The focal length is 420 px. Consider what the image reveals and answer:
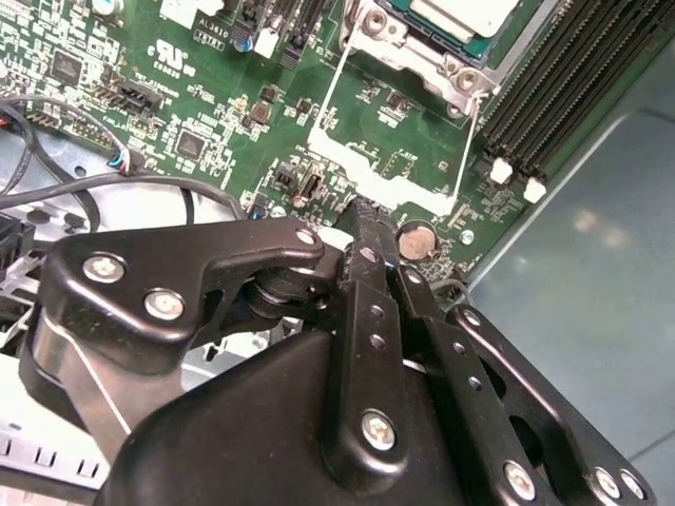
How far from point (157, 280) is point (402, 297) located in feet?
0.215

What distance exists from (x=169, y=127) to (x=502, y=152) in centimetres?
15.4

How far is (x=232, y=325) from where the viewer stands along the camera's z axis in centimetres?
10.2

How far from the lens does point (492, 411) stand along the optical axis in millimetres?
79

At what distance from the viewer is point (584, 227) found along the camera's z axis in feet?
0.588

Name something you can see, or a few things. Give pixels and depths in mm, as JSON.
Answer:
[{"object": "cpu cover", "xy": [380, 176], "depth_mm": 207}]

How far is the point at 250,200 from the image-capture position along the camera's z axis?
21.3 cm

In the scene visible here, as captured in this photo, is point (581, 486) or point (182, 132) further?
point (182, 132)

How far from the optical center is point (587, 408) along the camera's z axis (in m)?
0.144

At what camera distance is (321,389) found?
72 millimetres

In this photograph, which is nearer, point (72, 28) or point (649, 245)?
point (649, 245)

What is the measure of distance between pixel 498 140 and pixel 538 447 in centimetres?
14.2

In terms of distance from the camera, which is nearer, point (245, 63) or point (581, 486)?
point (581, 486)

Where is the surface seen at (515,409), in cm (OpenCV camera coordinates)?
(4.4, 3.8, 10.1)

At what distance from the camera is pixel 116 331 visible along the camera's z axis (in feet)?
0.208

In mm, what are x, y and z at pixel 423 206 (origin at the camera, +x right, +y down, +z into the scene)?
(45, -23, 214)

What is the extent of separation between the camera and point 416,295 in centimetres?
11.7

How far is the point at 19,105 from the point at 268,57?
11.8 cm
